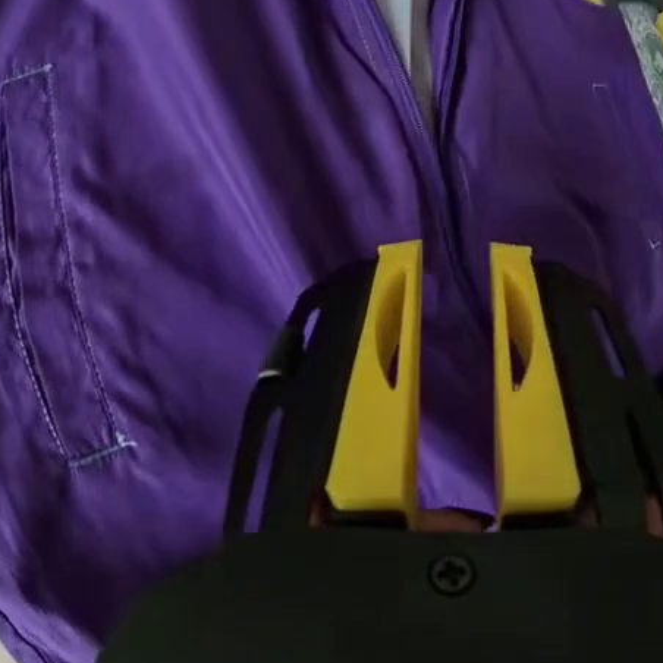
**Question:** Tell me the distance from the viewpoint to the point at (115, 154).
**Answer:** about 15 cm

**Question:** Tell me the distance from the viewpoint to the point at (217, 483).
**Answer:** about 16 cm

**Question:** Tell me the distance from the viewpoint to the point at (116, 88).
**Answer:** about 15 cm

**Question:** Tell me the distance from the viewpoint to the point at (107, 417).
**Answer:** about 15 cm

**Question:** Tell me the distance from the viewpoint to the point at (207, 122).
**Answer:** about 16 cm

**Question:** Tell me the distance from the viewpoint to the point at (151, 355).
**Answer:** about 16 cm

